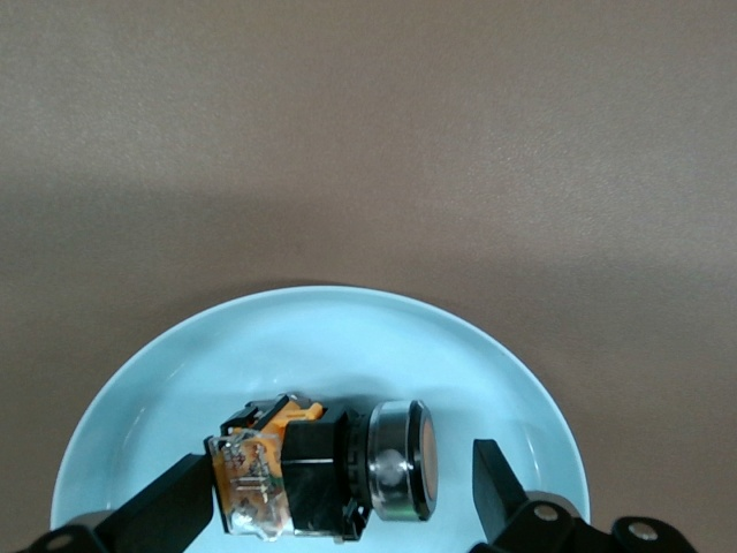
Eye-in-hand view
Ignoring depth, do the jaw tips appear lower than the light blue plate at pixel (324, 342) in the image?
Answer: yes
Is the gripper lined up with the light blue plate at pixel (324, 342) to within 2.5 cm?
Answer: no
